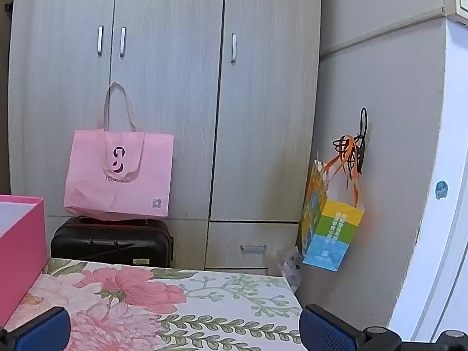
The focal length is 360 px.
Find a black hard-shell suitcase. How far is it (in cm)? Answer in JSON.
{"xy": [110, 241], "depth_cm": 99.5}
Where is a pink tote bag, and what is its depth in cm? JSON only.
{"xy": [117, 177], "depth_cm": 102.7}
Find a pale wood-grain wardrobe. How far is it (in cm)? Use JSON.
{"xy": [168, 57], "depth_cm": 102.7}
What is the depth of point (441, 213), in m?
0.571
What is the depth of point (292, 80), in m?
1.083
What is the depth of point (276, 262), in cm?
130.5
